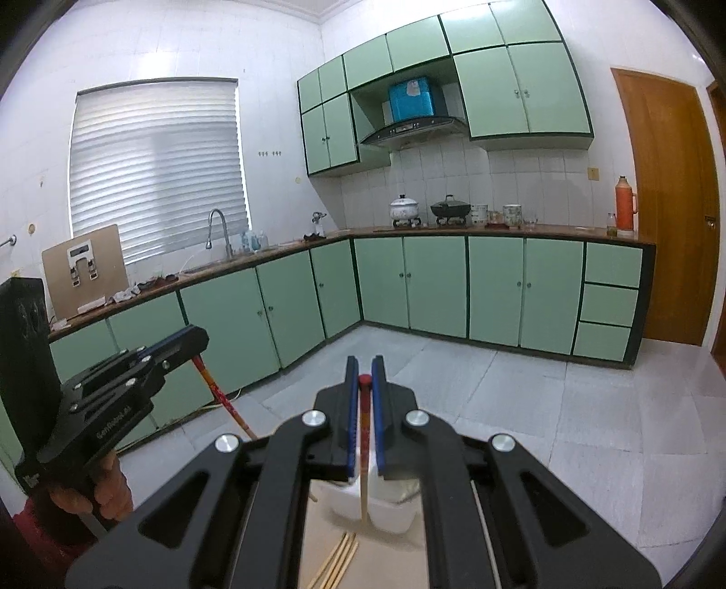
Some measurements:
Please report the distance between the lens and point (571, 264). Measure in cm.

About 119.6 centimetres from the camera.

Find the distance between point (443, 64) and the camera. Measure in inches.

It's roughly 52.7 inches from the lens.

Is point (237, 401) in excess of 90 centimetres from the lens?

yes

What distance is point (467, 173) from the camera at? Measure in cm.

Roughly 189.9 centimetres.

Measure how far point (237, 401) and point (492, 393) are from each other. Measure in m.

Close to 1.472 metres.

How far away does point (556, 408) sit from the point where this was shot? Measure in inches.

About 41.1 inches.

